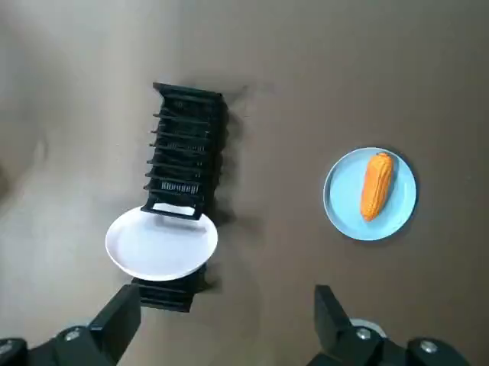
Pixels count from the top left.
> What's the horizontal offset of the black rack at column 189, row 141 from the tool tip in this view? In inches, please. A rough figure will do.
About 4in left.
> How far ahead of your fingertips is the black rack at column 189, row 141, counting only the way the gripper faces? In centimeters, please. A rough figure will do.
Around 41cm to go.
